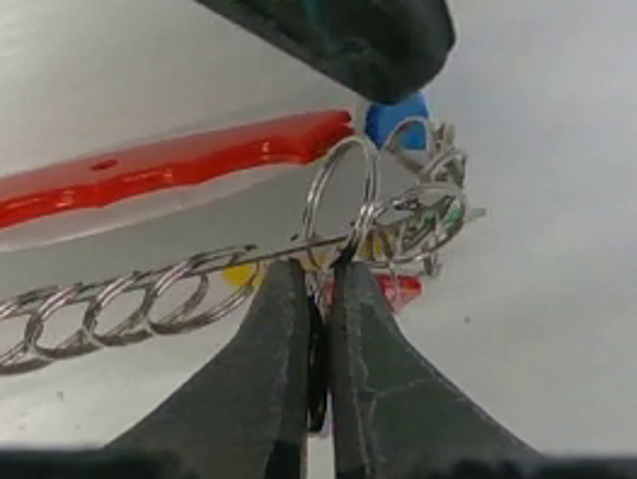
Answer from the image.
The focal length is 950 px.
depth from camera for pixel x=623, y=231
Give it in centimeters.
26.3 cm

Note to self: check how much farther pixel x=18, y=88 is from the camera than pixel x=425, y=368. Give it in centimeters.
13.3 cm

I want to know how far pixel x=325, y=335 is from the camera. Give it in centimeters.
11.8 cm

